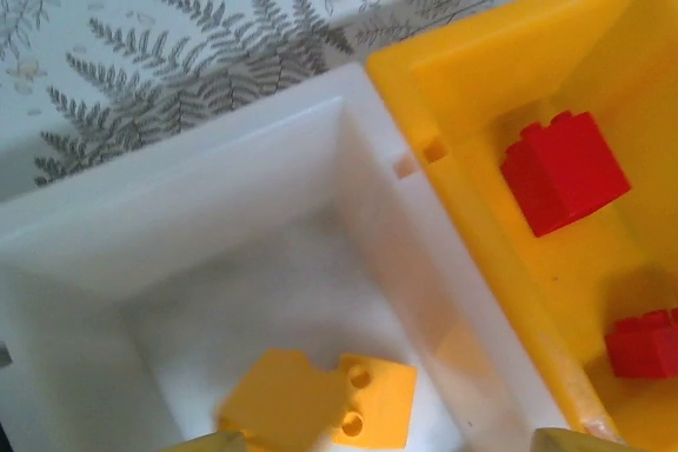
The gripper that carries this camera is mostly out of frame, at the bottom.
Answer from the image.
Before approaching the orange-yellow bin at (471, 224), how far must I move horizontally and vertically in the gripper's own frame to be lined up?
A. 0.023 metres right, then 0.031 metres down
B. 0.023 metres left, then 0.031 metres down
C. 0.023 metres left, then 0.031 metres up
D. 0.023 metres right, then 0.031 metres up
D

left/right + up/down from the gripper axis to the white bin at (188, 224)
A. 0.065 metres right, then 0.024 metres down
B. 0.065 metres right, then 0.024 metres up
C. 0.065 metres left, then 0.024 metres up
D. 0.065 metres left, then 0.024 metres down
C

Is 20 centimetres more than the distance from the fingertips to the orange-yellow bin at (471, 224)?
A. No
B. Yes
B

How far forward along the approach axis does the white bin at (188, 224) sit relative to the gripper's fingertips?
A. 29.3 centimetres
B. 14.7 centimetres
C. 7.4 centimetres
C

